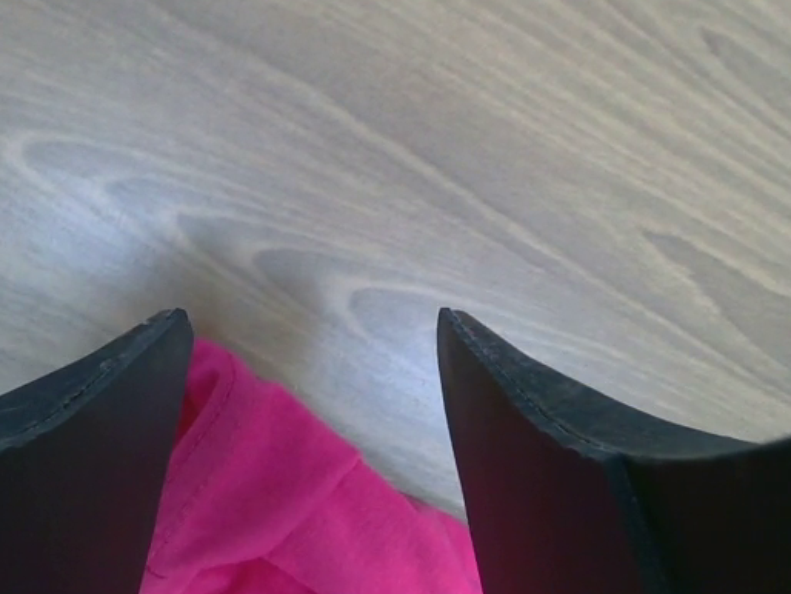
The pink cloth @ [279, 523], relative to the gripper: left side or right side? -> left
